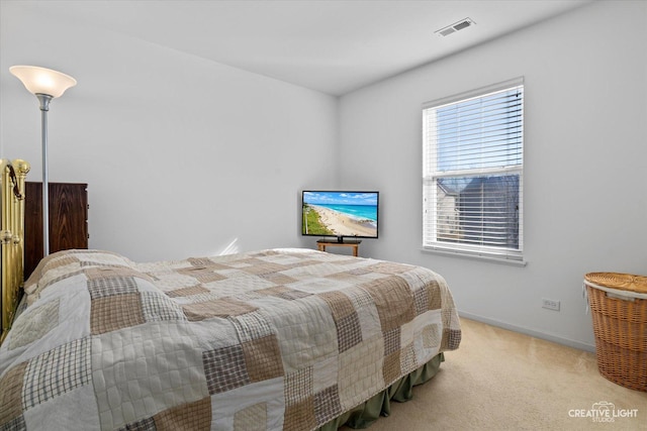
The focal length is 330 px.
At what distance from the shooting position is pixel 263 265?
2205 millimetres

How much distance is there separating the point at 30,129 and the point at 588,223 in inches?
164

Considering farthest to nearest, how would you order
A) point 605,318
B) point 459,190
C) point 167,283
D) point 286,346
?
point 459,190, point 605,318, point 167,283, point 286,346

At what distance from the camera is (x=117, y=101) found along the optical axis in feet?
9.21

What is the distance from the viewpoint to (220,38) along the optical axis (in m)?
2.91

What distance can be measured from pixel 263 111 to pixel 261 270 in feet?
7.44

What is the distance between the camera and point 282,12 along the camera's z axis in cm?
253

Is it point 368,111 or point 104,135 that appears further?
point 368,111

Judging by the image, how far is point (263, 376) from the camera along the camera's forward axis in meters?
1.12

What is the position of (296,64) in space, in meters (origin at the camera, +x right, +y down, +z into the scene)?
(-0.28, -1.57, 3.45)

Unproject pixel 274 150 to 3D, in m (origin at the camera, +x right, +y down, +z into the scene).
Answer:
(-0.57, -0.75, 3.86)

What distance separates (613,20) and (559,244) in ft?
5.30

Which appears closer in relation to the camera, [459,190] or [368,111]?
[459,190]

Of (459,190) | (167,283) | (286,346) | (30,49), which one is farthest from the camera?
(459,190)

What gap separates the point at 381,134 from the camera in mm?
3932

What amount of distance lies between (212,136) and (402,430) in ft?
9.67

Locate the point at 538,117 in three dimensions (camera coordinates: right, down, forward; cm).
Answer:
(173, -79, 269)

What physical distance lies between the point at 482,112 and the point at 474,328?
77.4 inches

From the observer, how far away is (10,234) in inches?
56.4

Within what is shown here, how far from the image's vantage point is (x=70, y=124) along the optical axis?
259 centimetres

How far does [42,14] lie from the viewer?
2.48 meters

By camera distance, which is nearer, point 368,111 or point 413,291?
point 413,291

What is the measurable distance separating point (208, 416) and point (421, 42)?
3.15 m
